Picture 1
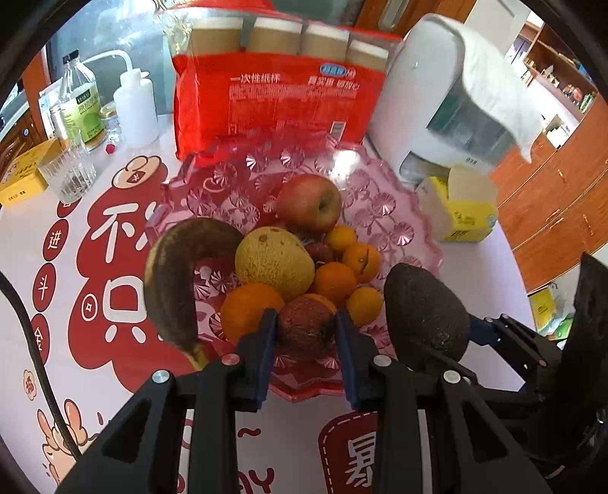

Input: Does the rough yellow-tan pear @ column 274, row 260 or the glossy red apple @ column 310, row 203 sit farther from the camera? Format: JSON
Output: {"result": "glossy red apple"}
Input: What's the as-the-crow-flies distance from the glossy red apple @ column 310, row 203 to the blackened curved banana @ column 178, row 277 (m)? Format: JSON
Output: {"result_m": 0.14}
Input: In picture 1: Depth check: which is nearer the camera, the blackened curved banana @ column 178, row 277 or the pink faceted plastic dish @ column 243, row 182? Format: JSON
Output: {"result": "blackened curved banana"}
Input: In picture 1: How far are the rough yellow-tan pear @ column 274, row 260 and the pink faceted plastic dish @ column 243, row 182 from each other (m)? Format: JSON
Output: {"result_m": 0.13}
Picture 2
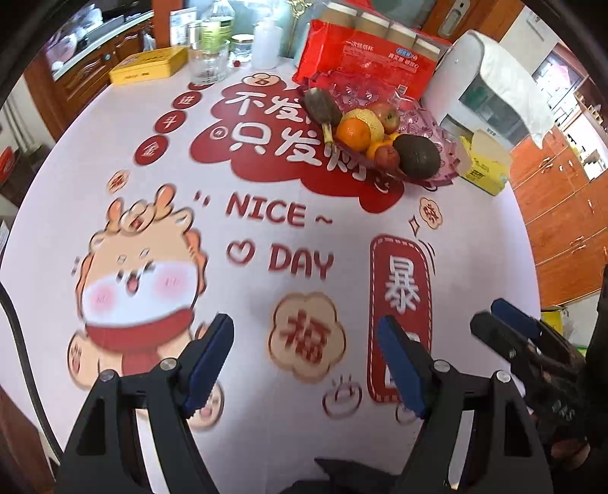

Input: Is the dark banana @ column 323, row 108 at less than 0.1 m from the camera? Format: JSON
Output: {"result": false}
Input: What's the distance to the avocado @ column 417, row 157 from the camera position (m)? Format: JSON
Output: {"result_m": 0.23}
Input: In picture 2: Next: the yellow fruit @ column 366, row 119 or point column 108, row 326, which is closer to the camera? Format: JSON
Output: {"result": "point column 108, row 326"}
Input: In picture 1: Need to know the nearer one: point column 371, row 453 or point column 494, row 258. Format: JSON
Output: {"result": "point column 371, row 453"}
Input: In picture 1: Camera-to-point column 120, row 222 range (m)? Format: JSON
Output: {"result_m": 0.21}
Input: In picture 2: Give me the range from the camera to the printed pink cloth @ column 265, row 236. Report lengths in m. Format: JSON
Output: {"result_m": 0.25}
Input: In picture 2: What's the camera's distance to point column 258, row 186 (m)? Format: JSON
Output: {"result_m": 0.27}
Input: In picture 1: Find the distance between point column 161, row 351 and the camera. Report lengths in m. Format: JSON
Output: {"result_m": 0.17}
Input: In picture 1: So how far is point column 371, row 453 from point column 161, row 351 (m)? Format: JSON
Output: {"result_m": 0.23}
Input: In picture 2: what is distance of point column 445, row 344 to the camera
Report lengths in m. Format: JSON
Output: {"result_m": 0.26}
